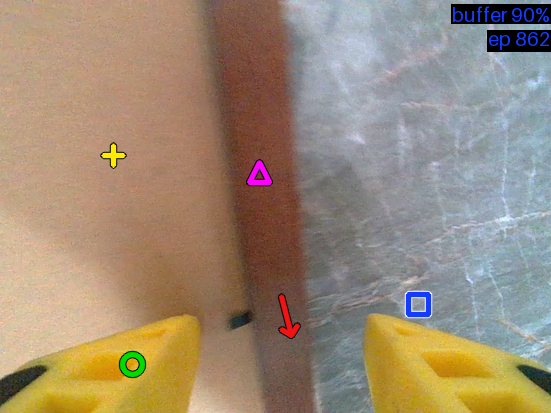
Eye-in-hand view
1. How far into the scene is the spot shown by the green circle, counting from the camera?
Approximately 7.1 cm.
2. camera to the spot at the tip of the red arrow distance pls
Looks like 10.8 cm.
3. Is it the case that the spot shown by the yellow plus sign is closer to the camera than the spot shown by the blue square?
Yes.
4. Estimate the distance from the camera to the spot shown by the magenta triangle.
9.0 cm or so.
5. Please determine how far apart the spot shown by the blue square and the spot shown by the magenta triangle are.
About 7.1 cm apart.
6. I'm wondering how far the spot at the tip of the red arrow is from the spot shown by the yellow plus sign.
Estimated: 7.5 cm.
